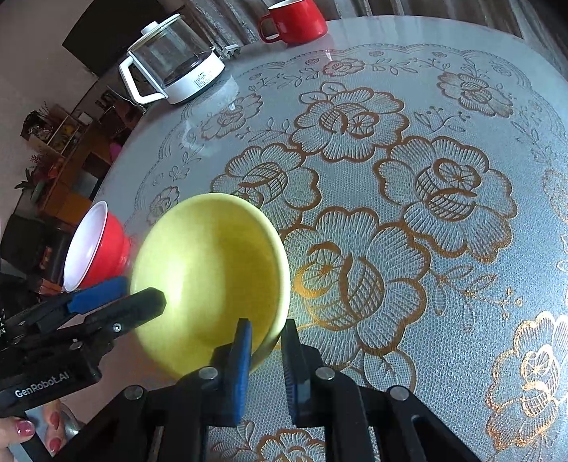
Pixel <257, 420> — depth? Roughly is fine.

~12 cm

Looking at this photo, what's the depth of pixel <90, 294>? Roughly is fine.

~15 cm

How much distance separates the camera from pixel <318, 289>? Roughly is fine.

~15 cm

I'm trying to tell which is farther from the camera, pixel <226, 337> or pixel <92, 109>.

pixel <92, 109>

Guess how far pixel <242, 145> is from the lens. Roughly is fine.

~25 cm

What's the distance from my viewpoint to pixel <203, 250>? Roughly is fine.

~16 cm

